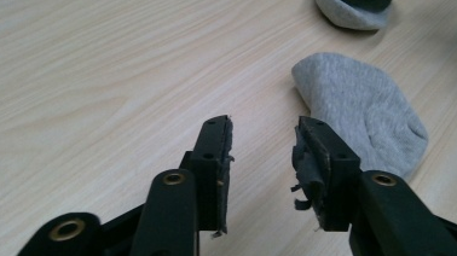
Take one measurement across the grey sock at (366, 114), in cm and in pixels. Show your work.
Real span ≈ 9.0 cm
Endpoints: (312, 56), (415, 166)
Span in the image = sqrt((415 - 312)^2 + (166 - 56)^2) = 151 px
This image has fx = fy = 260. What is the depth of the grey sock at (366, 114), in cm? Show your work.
Distance = focal length * real span / span in the image = 260 * 9.0 / 151 = 15.5 cm
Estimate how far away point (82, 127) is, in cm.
15.8
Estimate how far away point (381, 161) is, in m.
0.15
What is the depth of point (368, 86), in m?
0.16
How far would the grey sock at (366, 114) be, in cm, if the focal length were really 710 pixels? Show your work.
Distance = focal length * real span / span in the image = 710 * 9.0 / 151 = 42.3 cm
